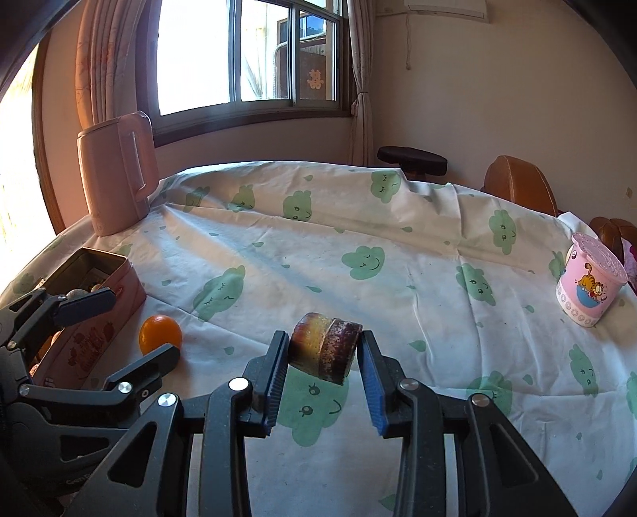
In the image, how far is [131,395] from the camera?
7.3 cm

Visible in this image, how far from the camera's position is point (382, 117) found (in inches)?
78.40

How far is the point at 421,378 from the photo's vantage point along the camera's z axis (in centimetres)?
14.6

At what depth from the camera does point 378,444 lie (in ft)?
0.37

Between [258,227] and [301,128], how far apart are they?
62.59 inches

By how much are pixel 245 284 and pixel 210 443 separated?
18.2cm

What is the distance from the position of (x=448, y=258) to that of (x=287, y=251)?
186 mm

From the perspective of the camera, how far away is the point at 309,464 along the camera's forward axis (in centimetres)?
10.5

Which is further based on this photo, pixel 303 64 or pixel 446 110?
pixel 446 110

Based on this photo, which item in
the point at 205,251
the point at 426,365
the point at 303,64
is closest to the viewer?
the point at 426,365

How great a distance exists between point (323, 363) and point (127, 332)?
0.19 meters

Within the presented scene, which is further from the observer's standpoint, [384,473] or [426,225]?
[426,225]

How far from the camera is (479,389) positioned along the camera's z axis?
0.13 meters

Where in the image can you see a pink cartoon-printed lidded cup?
(589,286)

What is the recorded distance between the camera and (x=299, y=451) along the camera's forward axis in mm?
111

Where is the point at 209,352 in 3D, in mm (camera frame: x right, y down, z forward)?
(-84, 59, 163)

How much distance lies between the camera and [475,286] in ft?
0.71

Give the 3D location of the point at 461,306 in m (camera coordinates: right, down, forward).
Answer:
(0.128, 0.029, 0.196)
